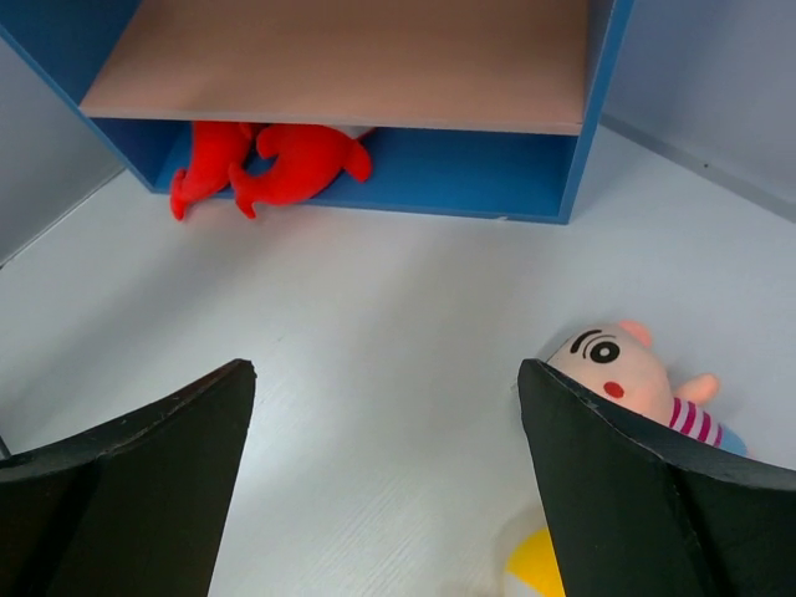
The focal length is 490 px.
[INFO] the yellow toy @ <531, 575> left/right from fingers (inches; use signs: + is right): 4
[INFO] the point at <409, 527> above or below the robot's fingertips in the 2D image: below
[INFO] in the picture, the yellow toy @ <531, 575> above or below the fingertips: below
